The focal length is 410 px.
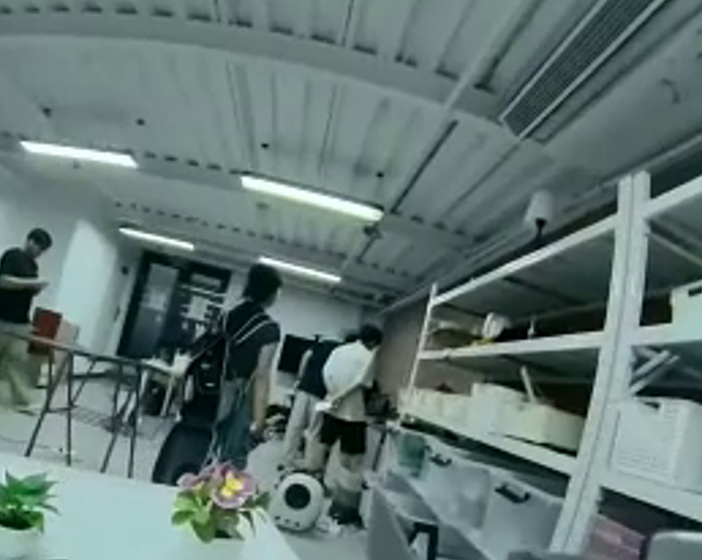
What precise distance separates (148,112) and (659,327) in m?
3.823

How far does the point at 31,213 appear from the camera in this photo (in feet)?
14.493

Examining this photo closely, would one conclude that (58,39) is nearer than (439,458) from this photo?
No

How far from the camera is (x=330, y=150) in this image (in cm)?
351.5

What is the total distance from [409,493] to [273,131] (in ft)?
9.667

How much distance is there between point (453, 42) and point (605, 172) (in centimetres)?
111.4

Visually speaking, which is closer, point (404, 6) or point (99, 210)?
point (404, 6)

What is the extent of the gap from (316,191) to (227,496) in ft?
10.420

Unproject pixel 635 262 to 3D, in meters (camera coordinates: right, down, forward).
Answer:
(0.926, -0.085, 1.246)

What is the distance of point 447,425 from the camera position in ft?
7.341

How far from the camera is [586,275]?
1.899 meters

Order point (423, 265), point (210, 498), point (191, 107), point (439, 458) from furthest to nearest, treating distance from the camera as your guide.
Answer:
point (423, 265)
point (191, 107)
point (439, 458)
point (210, 498)

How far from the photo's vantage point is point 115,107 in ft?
10.732

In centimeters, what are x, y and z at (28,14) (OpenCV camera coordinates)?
(-204.6, -189.8, 210.2)

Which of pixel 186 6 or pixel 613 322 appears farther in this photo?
pixel 186 6

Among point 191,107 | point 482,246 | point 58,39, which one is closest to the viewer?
point 58,39

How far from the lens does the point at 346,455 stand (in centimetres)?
350.4

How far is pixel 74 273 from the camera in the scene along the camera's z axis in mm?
4367

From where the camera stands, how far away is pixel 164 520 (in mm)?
555

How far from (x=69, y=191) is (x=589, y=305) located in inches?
218.66

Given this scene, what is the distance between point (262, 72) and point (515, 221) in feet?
8.439

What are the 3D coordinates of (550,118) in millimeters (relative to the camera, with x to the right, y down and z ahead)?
(1062, -879, 2113)

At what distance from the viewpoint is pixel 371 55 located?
2.321 m
